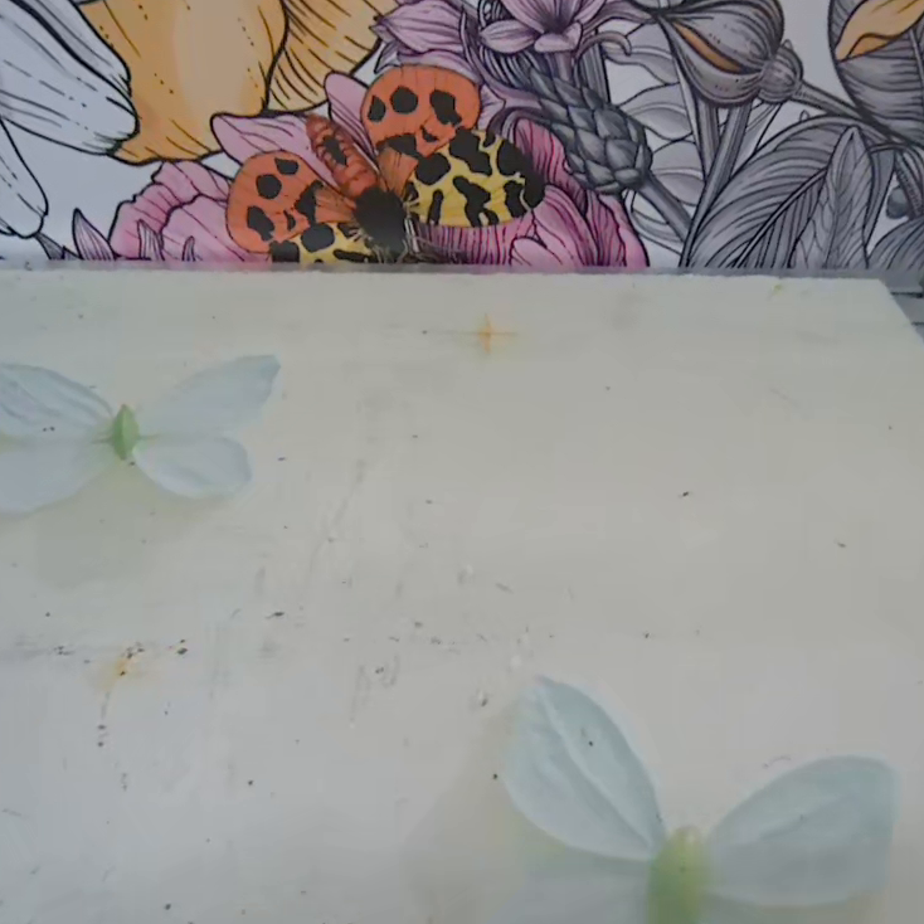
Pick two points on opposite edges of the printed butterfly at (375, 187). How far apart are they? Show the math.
True size ≈ 12.7 cm
Edges: (257, 253), (481, 130)
Apparent size = √((481 - 257)² + (253 - 130)²) = 256 px
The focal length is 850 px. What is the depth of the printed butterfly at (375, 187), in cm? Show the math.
Distance from the camera = focal length × true size / apparent size = 850 × 12.7 / 256 = 42.2 cm
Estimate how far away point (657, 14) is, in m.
0.379
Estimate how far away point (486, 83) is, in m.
0.388
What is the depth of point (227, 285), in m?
0.375
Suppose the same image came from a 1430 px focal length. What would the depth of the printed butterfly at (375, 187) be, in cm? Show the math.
Distance from the camera = focal length × true size / apparent size = 1430 × 12.7 / 256 = 70.9 cm
